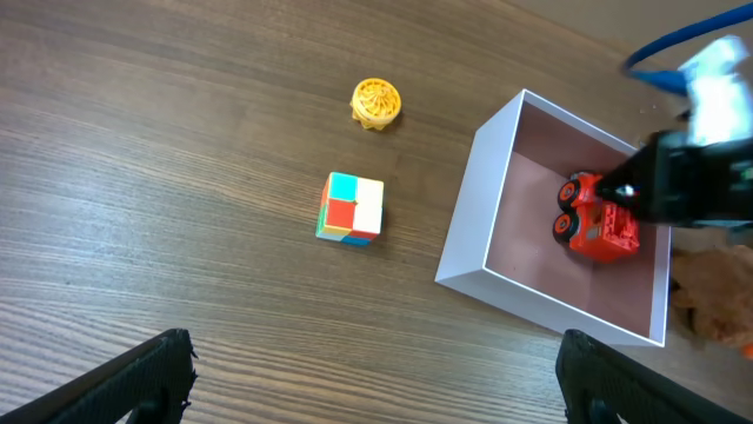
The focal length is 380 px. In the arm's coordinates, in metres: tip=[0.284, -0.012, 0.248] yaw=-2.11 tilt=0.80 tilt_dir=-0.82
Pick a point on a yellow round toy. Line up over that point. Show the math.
Yellow round toy: at (377, 101)
Where the gripper would land: (293, 336)
Offset right in the picture: about 0.067 m
Offset up in the picture: about 0.235 m
Picture right, in the arm's axes = (cos(yaw), sin(yaw)) = (cos(-2.11), sin(-2.11)) = (-0.513, -0.858)
Picture up, in the arm's axes = (-sin(yaw), cos(yaw)) = (0.858, -0.513)
Move = offset right * picture right + offset up * picture up = 0.067 * (-0.513, -0.858) + 0.235 * (0.858, -0.513) = (0.167, -0.178) m
New position = tip + move = (0.284, -0.012) + (0.167, -0.178) = (0.451, -0.190) m
Length of the move = sqrt(0.167^2 + (-0.178)^2) = 0.244 m
Lined up before moving (within 0.02 m)? 0.244 >= 0.02, so no
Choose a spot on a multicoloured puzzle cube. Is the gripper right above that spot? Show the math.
Multicoloured puzzle cube: at (351, 209)
Where the gripper would land: (293, 336)
Offset right in the picture: about 0.038 m
Offset up in the picture: about 0.106 m
Picture right, in the arm's axes = (cos(yaw), sin(yaw)) = (cos(-2.11), sin(-2.11)) = (-0.513, -0.858)
Picture up, in the arm's axes = (-sin(yaw), cos(yaw)) = (0.858, -0.513)
Move = offset right * picture right + offset up * picture up = 0.038 * (-0.513, -0.858) + 0.106 * (0.858, -0.513) = (0.071, -0.087) m
New position = tip + move = (0.284, -0.012) + (0.071, -0.087) = (0.355, -0.099) m
Length of the move = sqrt(0.071^2 + (-0.087)^2) = 0.112 m
Lined up (within 0.02 m)? 0.112 >= 0.02, so no
